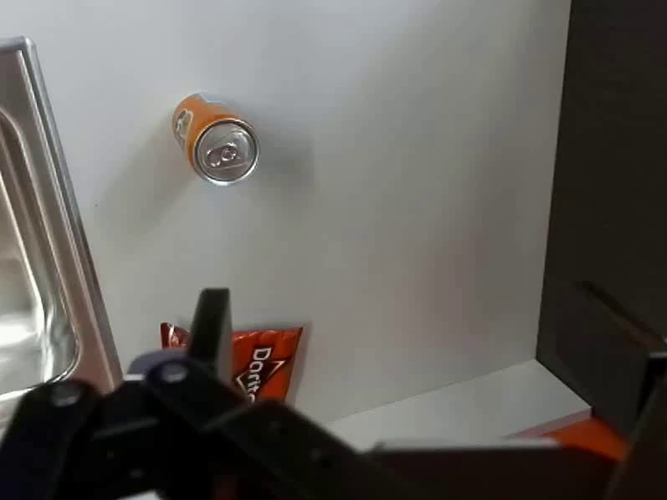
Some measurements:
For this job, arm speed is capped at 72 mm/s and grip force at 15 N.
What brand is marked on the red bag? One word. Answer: Doritos
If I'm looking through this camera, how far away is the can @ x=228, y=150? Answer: approx. 467 millimeters
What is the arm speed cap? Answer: 72 mm/s
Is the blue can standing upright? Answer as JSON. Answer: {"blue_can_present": false, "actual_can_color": "orange", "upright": true}
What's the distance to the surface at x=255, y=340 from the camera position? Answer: approx. 638 millimeters
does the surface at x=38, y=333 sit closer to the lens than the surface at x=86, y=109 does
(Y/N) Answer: N
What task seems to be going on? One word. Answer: Grasping
